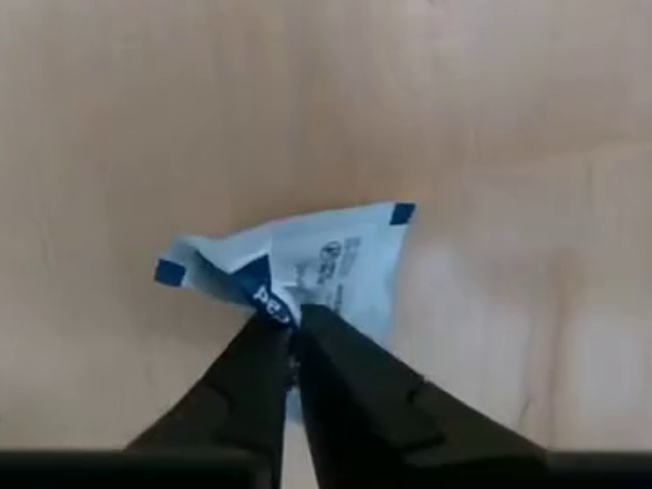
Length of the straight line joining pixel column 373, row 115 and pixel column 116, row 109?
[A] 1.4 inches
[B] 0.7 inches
A
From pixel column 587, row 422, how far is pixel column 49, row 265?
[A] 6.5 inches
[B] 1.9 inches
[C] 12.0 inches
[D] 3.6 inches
D
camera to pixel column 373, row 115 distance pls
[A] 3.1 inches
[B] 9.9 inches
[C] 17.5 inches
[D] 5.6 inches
A
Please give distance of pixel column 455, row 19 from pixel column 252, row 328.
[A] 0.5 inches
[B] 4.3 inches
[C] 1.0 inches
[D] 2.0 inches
D
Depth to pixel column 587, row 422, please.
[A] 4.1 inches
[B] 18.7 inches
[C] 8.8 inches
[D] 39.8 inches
A
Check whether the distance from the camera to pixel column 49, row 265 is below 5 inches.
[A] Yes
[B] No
A
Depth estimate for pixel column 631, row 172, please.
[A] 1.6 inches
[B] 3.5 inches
B
